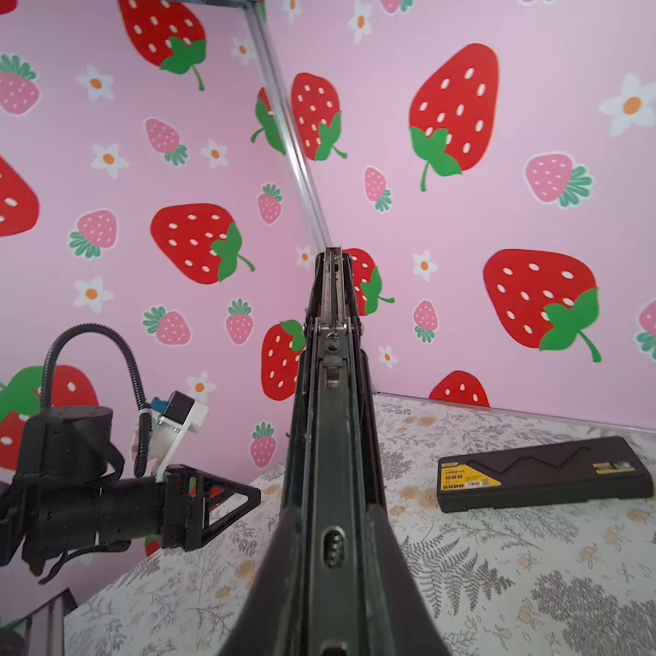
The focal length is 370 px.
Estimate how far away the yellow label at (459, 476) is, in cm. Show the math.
True size ≈ 6.7 cm
Edge pixels: (440, 476), (490, 476)
Apparent size = 490 - 440 = 50 px
Distance = focal length × true size / apparent size = 370 × 6.7 / 50 = 49.6 cm
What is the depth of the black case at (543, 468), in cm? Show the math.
True size ≈ 7.9 cm
Edge pixels: (541, 445), (546, 504)
Apparent size = √((546 - 541)² + (504 - 445)²) = 59 px
Distance = focal length × true size / apparent size = 370 × 7.9 / 59 = 49.5 cm
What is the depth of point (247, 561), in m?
0.551
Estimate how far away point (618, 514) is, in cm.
41.9
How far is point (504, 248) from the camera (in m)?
0.636
